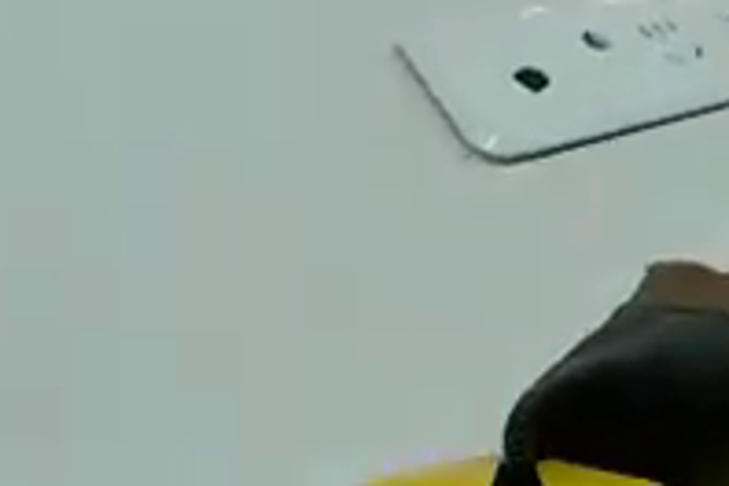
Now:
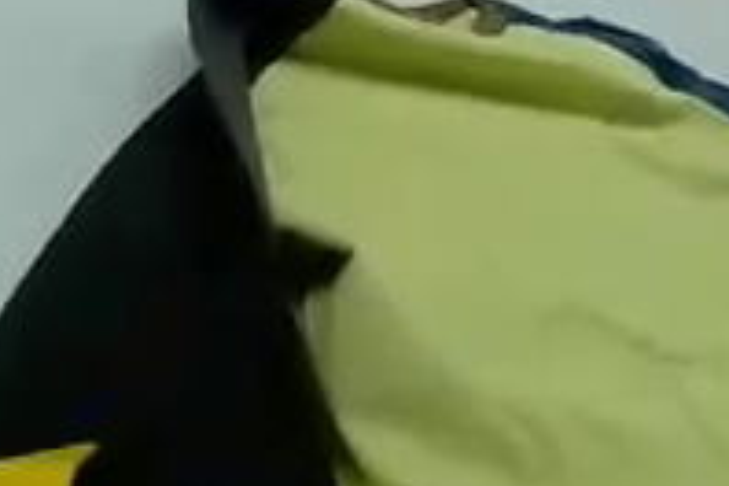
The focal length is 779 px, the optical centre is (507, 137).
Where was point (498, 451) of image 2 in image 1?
out of view
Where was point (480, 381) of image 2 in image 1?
out of view
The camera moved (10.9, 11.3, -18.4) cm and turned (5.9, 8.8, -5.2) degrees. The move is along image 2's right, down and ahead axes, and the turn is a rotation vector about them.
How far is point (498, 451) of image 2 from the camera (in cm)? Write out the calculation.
Same point in image 1: out of view, so can't triangulate
Depth ≈ 20.6 cm
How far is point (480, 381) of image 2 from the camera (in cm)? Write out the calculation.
Same point in image 1: out of view, so can't triangulate
Depth ≈ 21.9 cm
